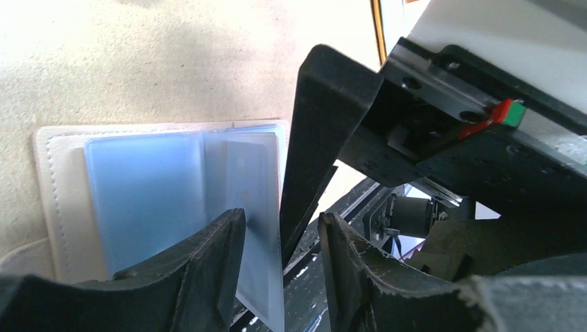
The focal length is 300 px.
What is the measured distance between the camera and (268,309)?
149 millimetres

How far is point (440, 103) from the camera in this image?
0.287 feet

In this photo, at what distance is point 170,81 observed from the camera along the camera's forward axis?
5.96 inches

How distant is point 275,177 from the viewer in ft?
0.459

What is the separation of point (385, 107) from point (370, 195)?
1.065 feet

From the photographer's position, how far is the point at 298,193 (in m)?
0.117

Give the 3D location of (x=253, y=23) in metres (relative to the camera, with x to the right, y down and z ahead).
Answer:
(-0.030, -0.099, 0.202)

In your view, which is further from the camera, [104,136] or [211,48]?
[211,48]

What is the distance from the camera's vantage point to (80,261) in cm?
12.1

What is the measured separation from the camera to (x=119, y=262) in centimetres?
13.5

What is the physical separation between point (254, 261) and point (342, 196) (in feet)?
0.686

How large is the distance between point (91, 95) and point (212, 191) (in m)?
0.075

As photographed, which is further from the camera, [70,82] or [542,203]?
[70,82]

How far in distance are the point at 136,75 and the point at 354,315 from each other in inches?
5.31

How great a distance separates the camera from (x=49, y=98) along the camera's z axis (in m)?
0.110

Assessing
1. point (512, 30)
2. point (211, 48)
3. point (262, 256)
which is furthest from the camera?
point (211, 48)

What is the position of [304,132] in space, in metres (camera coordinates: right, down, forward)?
(0.002, -0.012, 0.097)

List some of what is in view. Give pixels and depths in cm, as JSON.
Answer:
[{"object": "credit cards", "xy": [242, 180], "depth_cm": 15.3}]
